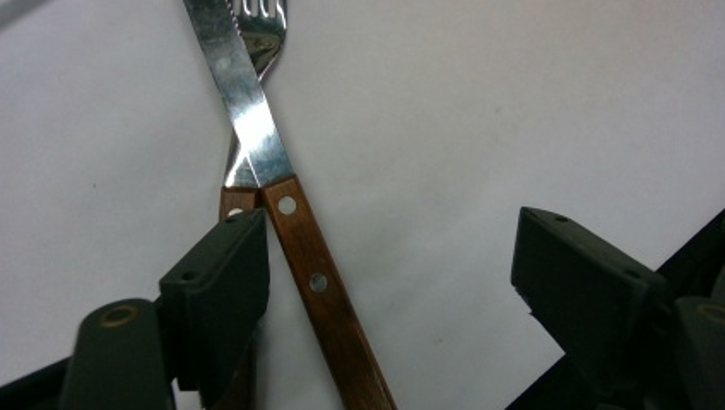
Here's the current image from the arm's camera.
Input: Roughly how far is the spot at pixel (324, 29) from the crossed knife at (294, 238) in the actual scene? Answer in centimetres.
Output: Around 8.0 centimetres
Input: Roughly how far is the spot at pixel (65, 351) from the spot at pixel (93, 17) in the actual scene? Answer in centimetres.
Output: Around 11.7 centimetres
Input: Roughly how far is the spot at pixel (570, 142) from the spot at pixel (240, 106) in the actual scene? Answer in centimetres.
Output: Around 12.6 centimetres
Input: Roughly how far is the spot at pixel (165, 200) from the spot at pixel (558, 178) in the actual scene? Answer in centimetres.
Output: Around 14.7 centimetres
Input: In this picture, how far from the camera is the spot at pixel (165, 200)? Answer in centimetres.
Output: Around 12.9 centimetres
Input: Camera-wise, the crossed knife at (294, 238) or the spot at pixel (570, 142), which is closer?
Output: The crossed knife at (294, 238)
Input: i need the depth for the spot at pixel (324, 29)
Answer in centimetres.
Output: Around 14.0 centimetres
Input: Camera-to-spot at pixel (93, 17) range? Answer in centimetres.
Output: Around 13.3 centimetres
